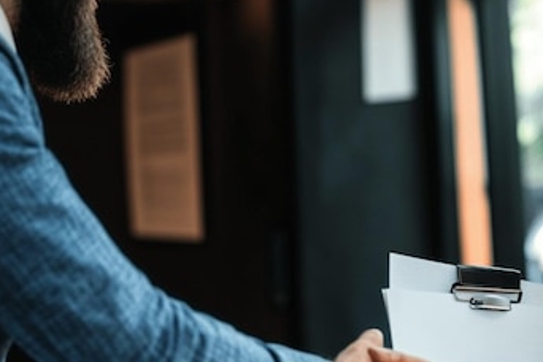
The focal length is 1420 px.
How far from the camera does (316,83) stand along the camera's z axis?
12.6 feet

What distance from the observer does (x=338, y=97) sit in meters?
3.86

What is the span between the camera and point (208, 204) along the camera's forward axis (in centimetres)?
435

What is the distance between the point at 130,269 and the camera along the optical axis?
155cm

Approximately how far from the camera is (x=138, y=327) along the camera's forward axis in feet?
4.90

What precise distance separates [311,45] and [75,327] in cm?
246

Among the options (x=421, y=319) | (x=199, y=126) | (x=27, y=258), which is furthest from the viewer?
(x=199, y=126)

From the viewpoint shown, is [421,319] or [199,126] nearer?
[421,319]

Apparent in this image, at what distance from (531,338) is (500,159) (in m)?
1.95

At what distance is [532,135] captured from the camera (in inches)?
143

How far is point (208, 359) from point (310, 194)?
233 cm

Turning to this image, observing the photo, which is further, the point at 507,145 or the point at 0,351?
the point at 507,145

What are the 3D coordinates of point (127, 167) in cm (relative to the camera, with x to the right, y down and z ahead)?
(-48, -4, 474)

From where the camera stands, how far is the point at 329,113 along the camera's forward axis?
386 centimetres

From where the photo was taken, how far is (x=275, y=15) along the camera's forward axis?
393cm

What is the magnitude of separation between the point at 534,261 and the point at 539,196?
0.17 meters

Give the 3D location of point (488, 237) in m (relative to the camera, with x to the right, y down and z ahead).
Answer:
(0.59, 0.15, 3.81)

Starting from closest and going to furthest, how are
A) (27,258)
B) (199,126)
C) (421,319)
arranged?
(27,258) < (421,319) < (199,126)

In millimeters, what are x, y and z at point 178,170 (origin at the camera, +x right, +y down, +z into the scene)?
(-288, -32, 4423)

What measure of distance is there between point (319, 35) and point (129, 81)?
1.04m

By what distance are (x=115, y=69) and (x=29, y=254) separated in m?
3.39

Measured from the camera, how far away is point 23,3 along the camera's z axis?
66.8 inches

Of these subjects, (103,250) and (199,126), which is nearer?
(103,250)
